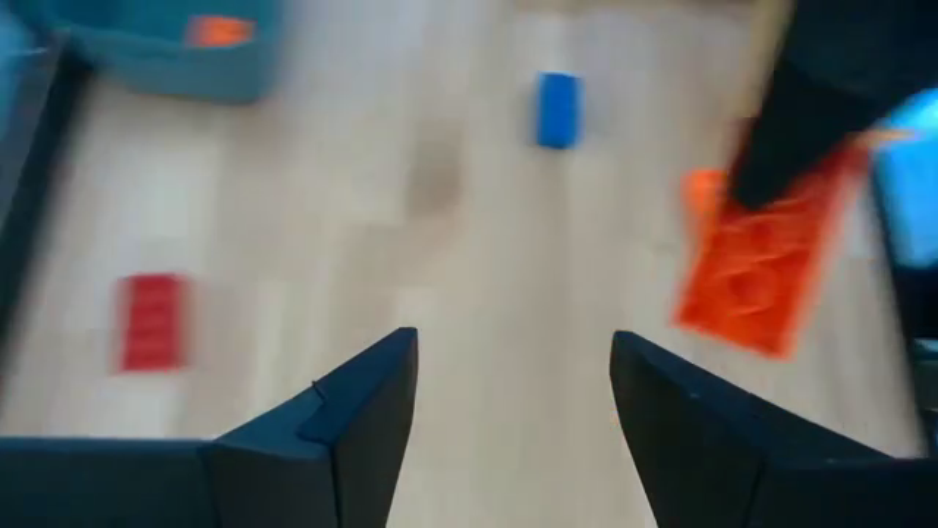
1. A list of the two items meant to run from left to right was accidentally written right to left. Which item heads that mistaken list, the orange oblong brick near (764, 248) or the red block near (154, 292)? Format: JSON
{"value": "the orange oblong brick"}
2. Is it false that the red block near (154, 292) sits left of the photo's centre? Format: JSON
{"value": "no"}
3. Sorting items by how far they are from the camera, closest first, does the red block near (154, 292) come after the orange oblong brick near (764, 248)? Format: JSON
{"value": "yes"}
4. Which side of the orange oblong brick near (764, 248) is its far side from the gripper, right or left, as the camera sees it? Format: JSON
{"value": "right"}
